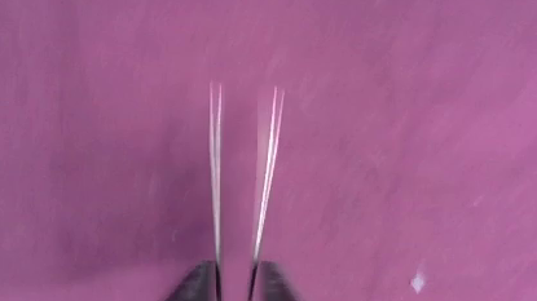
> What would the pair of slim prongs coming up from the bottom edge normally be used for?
Gripping and picking things up
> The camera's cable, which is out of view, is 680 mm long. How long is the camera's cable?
680 mm
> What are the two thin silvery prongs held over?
The prongs are held over a pinkish-purple surface.
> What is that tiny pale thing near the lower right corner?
It looks like a small whitish speck or mark, but it's too blurry to say exactly what it is.
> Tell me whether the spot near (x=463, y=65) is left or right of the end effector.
Right.
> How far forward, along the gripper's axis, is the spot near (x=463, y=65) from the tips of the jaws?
6.3 cm.
